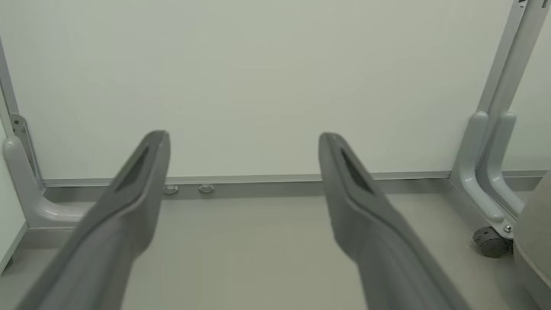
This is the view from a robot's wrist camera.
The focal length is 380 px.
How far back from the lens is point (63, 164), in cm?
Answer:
Roughly 70.4 cm from the viewpoint.
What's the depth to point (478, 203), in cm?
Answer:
80.9 cm.
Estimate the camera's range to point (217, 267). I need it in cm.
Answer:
Approximately 68.4 cm.
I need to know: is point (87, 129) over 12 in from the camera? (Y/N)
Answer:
Y.
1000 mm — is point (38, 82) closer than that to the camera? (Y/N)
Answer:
Y.
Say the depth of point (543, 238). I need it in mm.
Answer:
Somewhere near 600 mm.
